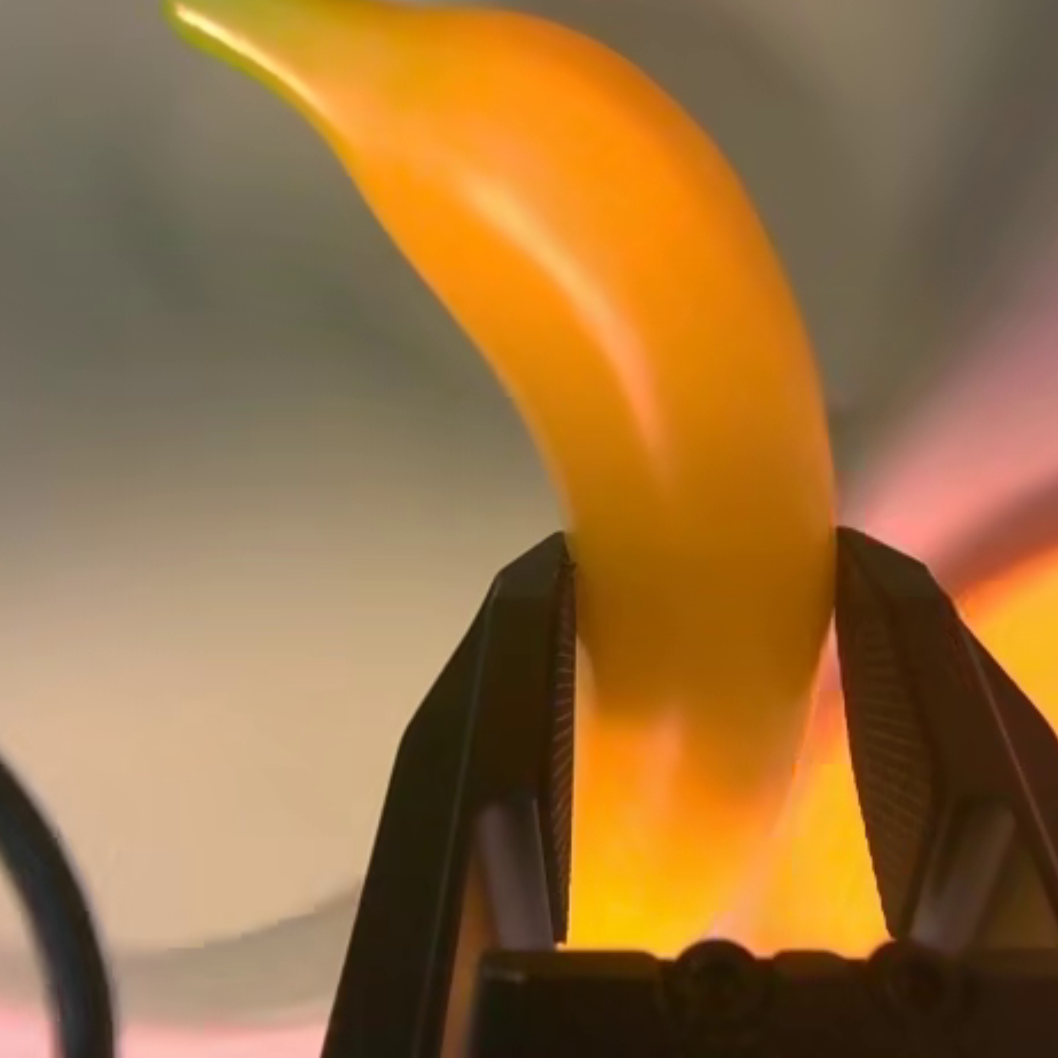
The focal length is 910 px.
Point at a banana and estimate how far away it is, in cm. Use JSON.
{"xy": [577, 221], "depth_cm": 9.8}
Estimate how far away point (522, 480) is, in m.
0.172
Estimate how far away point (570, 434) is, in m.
0.112
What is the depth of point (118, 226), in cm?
14.6
